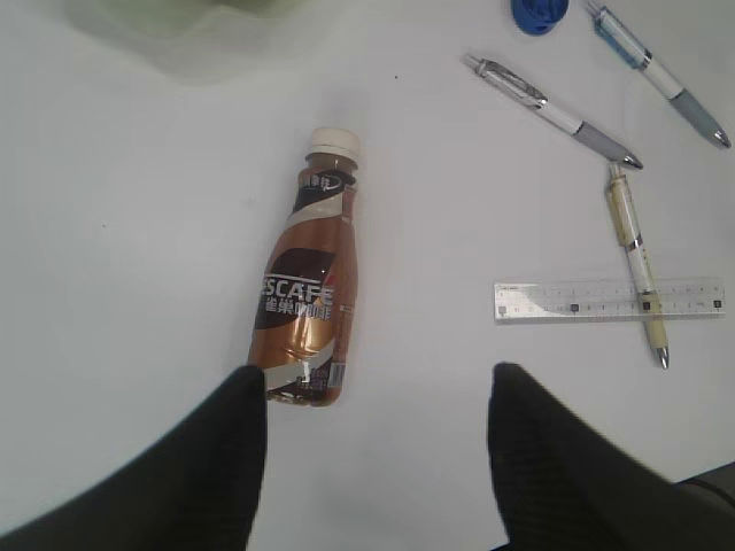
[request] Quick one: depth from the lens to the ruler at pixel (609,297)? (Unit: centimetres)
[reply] about 39 cm
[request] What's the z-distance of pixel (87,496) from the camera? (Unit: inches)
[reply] about 3 in
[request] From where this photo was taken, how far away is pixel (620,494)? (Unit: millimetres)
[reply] about 73 mm
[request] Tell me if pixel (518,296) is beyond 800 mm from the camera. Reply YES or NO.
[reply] NO
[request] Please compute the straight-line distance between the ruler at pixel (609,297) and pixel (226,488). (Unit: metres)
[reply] about 0.36 m
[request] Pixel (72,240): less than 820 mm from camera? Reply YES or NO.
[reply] YES
